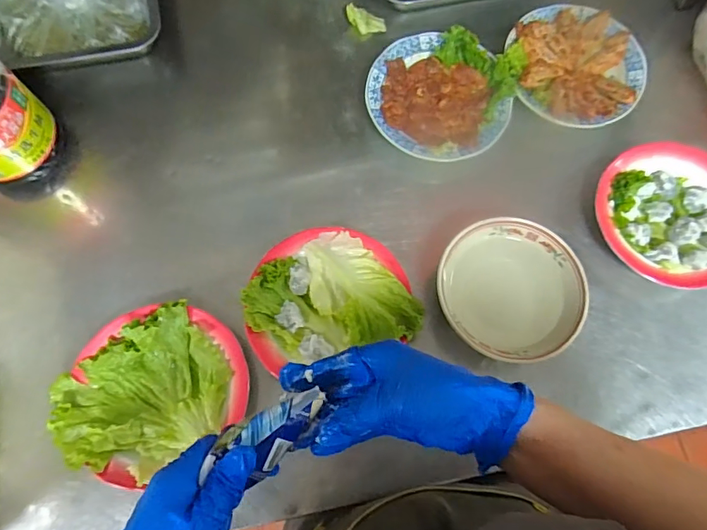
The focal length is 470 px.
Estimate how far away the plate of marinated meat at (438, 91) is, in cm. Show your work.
Edges: (364, 91), (514, 91)
Actual span ≈ 17.8 cm
Span in pixels = 514 − 364 = 150 px
Depth = focal length × actual span ÷ span in pixels = 470 × 17.8 ÷ 150 = 55.8 cm
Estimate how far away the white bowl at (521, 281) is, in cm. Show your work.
Edges: (436, 289), (588, 289)
Actual span ≈ 16.1 cm
Span in pixels = 588 − 436 = 152 px
Depth = focal length × actual span ÷ span in pixels = 470 × 16.1 ÷ 152 = 49.8 cm
